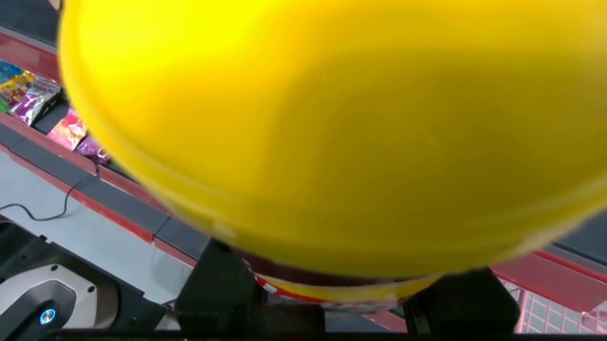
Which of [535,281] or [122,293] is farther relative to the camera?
[122,293]

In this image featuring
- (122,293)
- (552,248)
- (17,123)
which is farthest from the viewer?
(17,123)

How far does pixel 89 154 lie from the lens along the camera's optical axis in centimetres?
81.0

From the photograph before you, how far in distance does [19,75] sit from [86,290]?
3.220ft

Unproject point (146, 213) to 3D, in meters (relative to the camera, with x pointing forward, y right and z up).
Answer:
(1.158, -0.570, -0.164)

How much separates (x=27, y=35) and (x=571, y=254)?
60.9 cm

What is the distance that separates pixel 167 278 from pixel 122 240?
0.257 m

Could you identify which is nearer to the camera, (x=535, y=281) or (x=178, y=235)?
(x=535, y=281)

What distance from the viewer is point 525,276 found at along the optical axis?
23.9 cm

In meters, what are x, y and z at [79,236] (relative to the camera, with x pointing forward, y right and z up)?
(1.249, -0.884, -0.269)

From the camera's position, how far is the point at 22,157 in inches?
52.25

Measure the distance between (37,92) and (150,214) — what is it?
1.672 ft

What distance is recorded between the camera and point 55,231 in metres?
1.273

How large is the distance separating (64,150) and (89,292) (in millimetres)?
666

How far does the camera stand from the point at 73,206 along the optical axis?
1.311 metres

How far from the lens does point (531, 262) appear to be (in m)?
0.232

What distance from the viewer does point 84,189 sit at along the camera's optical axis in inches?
47.87

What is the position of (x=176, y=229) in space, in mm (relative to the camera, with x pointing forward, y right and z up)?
(1135, -449, -220)

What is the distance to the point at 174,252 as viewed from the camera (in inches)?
43.84

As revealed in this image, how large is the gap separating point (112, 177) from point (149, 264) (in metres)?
0.499

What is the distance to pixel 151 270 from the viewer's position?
1151mm

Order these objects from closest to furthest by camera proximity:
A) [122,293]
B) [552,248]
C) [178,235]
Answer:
[552,248] < [122,293] < [178,235]

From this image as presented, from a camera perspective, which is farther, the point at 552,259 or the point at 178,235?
the point at 178,235
